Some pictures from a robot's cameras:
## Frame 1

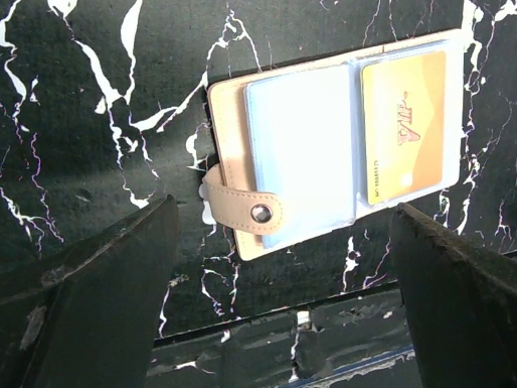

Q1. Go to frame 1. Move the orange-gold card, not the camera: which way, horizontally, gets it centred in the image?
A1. left

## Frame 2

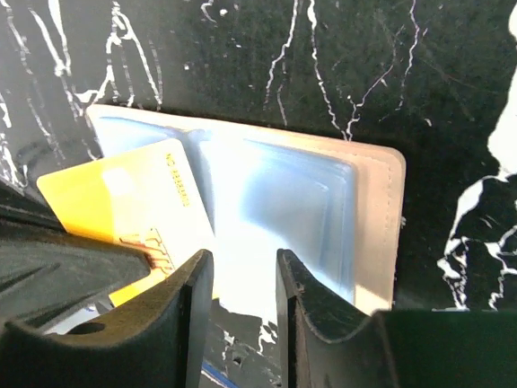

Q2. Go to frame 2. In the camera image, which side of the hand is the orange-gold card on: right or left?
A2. left

